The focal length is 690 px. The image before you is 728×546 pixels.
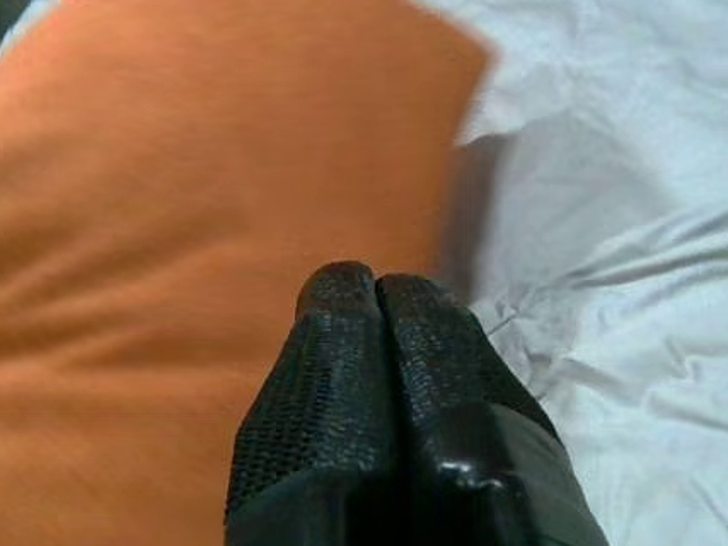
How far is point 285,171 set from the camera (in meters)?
0.266

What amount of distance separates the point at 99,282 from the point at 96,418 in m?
0.043

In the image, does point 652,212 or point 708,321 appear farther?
point 652,212

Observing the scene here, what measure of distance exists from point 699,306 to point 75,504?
9.40 inches

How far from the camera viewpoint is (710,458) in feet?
0.790

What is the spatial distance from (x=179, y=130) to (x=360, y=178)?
0.079 meters

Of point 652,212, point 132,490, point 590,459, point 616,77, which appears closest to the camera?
point 132,490

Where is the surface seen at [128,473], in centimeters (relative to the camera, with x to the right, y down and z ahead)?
(-6.7, 5.7, 19.4)

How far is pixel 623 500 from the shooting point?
0.245m

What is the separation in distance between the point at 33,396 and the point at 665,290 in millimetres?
244

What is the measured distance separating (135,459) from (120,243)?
0.070m

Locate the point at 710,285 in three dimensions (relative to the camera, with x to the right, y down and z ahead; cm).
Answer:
(14.0, 0.5, 28.6)

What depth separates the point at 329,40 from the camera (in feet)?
1.013

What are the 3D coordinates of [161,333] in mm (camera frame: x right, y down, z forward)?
(-64, 19, 215)

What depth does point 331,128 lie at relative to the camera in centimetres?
28.8

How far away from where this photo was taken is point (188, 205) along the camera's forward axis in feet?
0.774

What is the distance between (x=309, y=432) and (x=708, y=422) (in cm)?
22.3

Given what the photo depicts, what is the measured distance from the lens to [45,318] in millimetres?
207

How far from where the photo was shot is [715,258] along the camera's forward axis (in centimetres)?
29.1

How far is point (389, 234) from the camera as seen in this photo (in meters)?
0.288

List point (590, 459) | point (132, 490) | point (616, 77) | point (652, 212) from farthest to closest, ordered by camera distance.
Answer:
point (616, 77) > point (652, 212) > point (590, 459) > point (132, 490)

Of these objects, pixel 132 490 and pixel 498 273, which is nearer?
pixel 132 490

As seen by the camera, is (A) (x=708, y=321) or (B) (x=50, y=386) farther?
(A) (x=708, y=321)
